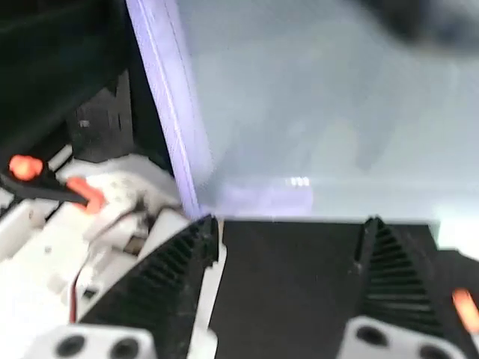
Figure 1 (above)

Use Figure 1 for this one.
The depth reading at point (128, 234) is 18.1 cm.
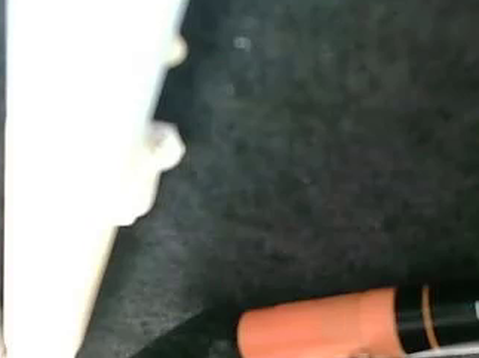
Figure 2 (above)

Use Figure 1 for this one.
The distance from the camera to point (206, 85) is 15.2 cm.
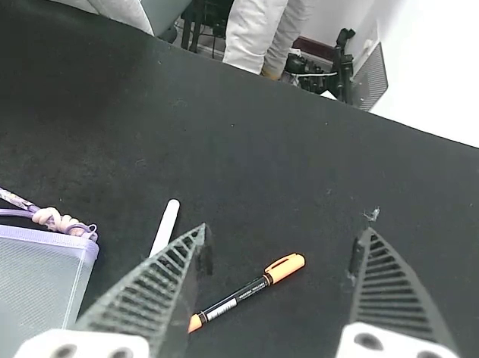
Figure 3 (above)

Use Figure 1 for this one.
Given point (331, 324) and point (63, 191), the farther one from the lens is point (331, 324).
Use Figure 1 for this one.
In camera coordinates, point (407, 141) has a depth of 15.5 cm.
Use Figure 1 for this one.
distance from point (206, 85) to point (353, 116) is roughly 6.7 cm
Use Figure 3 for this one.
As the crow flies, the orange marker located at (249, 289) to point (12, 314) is 19.1 cm.
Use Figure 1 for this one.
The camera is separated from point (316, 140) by 16.0 cm.
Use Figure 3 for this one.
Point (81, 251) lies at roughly 29.3 cm from the camera.
